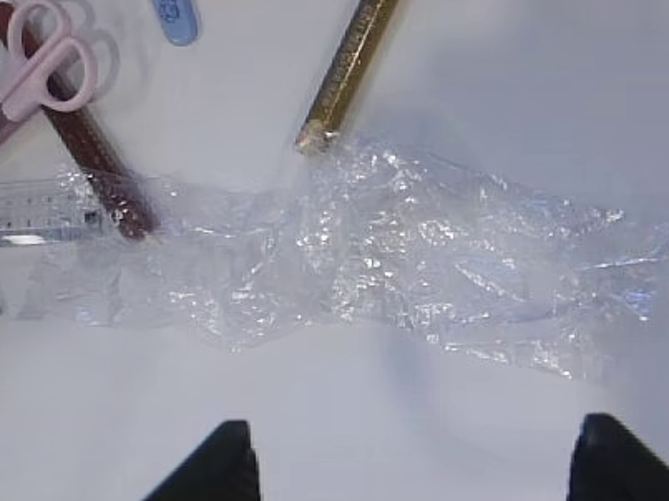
Query: What's the range from the camera to the spot at (x=214, y=465)?
Result: approximately 10 centimeters
Query: What's the range from the camera to the spot at (x=356, y=385)?
Result: approximately 36 centimeters
Query: What's the range from the camera to the plastic sheet at (x=382, y=259)?
Result: approximately 36 centimeters
Query: What's the range from the camera to the spot at (x=404, y=360)?
Result: approximately 35 centimeters
Query: What's the range from the camera to the spot at (x=527, y=274)?
Result: approximately 34 centimeters
Query: What's the range from the camera to the spot at (x=593, y=379)?
Result: approximately 33 centimeters
Query: Distance from the plastic sheet at (x=382, y=259) to the spot at (x=214, y=465)?
Result: approximately 26 centimeters
Query: Quick check: how far is the spot at (x=633, y=53) from the spot at (x=126, y=183)?
Result: approximately 23 centimeters
